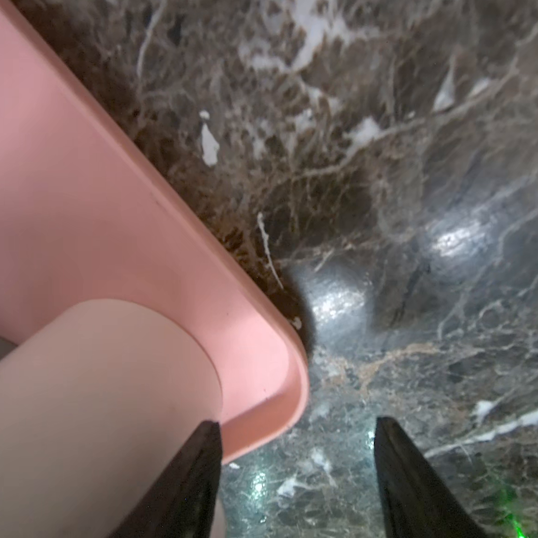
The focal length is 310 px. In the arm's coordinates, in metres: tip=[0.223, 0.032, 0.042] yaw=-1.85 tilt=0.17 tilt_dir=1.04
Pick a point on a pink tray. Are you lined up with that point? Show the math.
Pink tray: pixel (18, 212)
Where the gripper would land: (305, 375)
Offset right in the image ~ -0.109 m
Offset up in the image ~ 0.052 m
Image right, in the arm's axes = (cos(yaw), sin(yaw)) = (cos(-1.85), sin(-1.85)) = (-0.276, -0.961)
Image up, in the arm's axes = (-sin(yaw), cos(yaw)) = (0.961, -0.276)
Move = offset right * image right + offset up * image up = -0.109 * (-0.276, -0.961) + 0.052 * (0.961, -0.276) = (0.080, 0.090) m
Target = tip + move = (0.223, 0.032) + (0.080, 0.090) = (0.303, 0.122) m
Distance to move = sqrt(0.080**2 + 0.090**2) = 0.120 m
Lined up (within 0.02 m)? 0.120 >= 0.02, so no
